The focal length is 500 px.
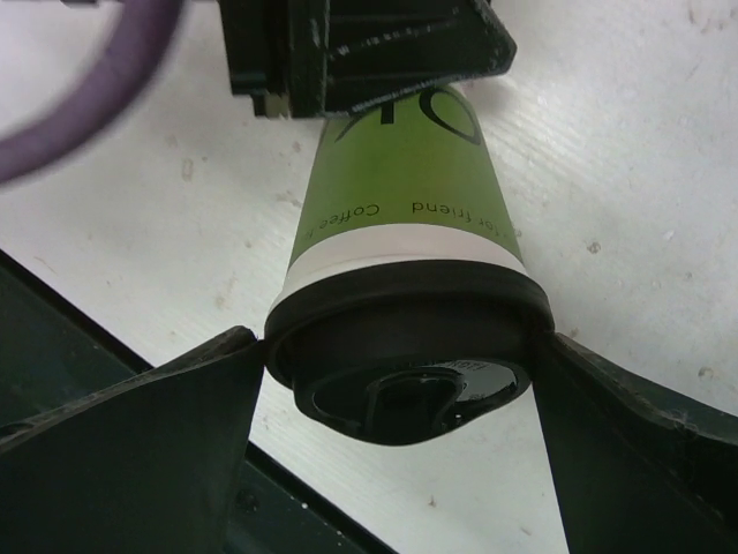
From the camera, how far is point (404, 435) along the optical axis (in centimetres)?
15.4

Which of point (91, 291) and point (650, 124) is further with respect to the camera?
point (91, 291)

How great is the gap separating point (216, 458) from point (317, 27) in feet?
0.367

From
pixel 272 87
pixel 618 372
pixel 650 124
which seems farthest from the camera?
pixel 650 124

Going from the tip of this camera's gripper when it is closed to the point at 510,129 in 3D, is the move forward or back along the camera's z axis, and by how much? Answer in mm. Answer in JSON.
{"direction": "forward", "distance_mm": 79}

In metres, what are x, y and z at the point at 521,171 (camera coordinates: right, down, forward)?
(0.072, -0.049, 0.230)

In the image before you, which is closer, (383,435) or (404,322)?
(404,322)

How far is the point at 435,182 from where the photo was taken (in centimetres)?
14.5

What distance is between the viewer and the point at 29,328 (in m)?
0.316

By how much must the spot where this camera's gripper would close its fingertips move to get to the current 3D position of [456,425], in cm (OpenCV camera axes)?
(1.9, 2.7, 0.3)

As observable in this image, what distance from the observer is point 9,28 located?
29.0 cm

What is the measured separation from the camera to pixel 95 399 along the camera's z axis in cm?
9.1

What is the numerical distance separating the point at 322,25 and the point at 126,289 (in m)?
0.217

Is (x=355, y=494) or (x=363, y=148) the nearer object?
(x=363, y=148)

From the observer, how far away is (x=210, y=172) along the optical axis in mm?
271

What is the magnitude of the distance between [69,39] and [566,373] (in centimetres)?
30.7

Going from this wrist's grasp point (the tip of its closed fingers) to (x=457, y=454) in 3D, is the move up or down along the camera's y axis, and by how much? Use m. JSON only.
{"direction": "down", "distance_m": 0.074}

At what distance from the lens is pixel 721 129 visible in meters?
0.206

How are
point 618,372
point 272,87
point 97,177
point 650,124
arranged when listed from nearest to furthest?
point 618,372 < point 272,87 < point 650,124 < point 97,177

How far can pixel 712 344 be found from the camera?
219mm

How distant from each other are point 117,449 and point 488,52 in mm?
163

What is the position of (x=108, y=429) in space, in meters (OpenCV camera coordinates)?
(-0.038, 0.023, 0.077)

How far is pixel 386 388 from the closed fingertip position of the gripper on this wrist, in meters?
0.021

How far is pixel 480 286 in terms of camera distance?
0.384 feet

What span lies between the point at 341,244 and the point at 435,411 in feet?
0.179

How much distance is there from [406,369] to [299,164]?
0.539 feet

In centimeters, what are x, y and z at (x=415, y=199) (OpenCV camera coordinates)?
(1.3, -2.2, 13.9)
